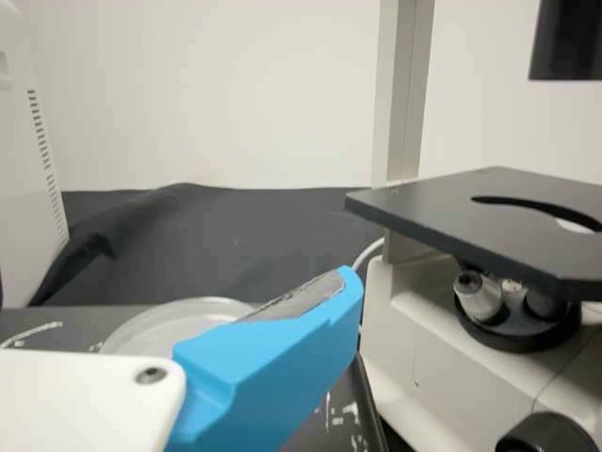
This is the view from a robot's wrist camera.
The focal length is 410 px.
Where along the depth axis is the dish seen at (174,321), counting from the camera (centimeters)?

roughly 25.3 cm

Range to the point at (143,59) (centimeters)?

roughly 100.3 cm

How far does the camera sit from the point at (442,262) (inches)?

roughly 13.8 in

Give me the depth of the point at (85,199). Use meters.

roughly 1.053 m

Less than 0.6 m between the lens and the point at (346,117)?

no

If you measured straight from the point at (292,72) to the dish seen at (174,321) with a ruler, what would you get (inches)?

roughly 33.4 in

